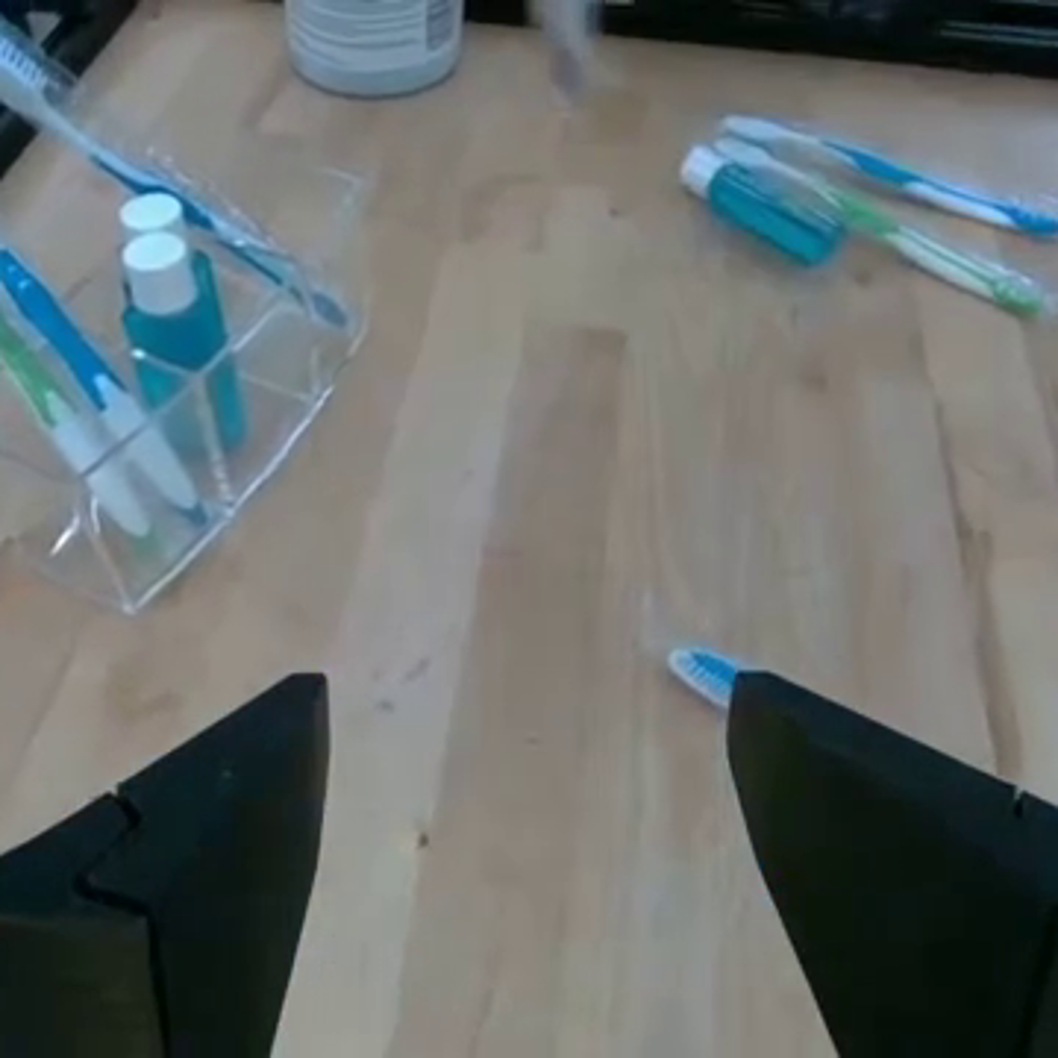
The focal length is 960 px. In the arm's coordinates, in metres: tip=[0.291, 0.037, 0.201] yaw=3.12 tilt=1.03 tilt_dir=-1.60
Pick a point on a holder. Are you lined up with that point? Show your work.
Holder: at (268, 380)
Going straight down, the gripper lands: below the picture
Gap right in the picture ~ -0.085 m
Gap up in the picture ~ 0.270 m
Picture right, in the arm's axes = (cos(yaw), sin(yaw)) = (cos(3.12), sin(3.12)) = (-1.000, 0.022)
Picture up, in the arm's axes = (-sin(yaw), cos(yaw)) = (-0.022, -1.000)
Move = gap right * picture right + gap up * picture up = -0.085 * (-1.000, 0.022) + 0.270 * (-0.022, -1.000) = (0.079, -0.272) m
Goal = tip + move = (0.291, 0.037) + (0.079, -0.272) = (0.370, -0.235) m
Distance to move = sqrt(0.079**2 + (-0.272)**2) = 0.283 m
Lined up (within 0.02 m)? 0.283 >= 0.02, so no
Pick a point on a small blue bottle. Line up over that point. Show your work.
Small blue bottle: at (171, 318)
Going straight down, the gripper lands: below the picture
Gap right in the picture ~ -0.106 m
Gap up in the picture ~ 0.225 m
Picture right, in the arm's axes = (cos(yaw), sin(yaw)) = (cos(3.12), sin(3.12)) = (-1.000, 0.022)
Picture up, in the arm's axes = (-sin(yaw), cos(yaw)) = (-0.022, -1.000)
Move = gap right * picture right + gap up * picture up = -0.106 * (-1.000, 0.022) + 0.225 * (-0.022, -1.000) = (0.101, -0.227) m
Goal = tip + move = (0.291, 0.037) + (0.101, -0.227) = (0.392, -0.190) m
Distance to move = sqrt(0.101**2 + (-0.227)**2) = 0.248 m
Lined up already (within 0.02 m)? 0.248 >= 0.02, so no
